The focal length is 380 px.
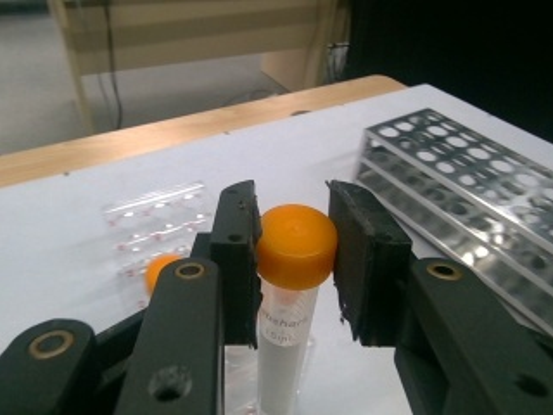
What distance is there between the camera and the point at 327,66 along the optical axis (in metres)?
1.87

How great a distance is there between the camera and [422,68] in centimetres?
131.5

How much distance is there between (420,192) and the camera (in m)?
0.36

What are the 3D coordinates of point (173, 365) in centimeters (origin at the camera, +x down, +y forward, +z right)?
(2.1, 5.0, -1.4)

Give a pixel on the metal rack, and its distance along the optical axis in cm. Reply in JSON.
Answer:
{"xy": [484, 189], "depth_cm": 31.8}

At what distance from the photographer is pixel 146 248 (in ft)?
0.79

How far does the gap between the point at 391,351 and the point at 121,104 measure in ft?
6.34

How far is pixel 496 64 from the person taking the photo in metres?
1.07

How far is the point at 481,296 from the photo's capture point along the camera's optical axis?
0.07 m

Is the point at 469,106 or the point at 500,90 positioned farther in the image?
the point at 500,90

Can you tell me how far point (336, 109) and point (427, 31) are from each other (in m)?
0.92

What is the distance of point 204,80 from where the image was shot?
2191mm

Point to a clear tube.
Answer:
(298, 244)

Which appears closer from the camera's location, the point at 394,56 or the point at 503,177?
the point at 503,177

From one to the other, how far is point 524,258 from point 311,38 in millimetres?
1693

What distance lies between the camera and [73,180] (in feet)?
1.28

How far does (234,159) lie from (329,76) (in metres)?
1.63

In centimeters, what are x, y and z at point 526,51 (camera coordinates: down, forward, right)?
(-40.2, 99.8, 63.9)

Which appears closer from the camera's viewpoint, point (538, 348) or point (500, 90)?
point (538, 348)
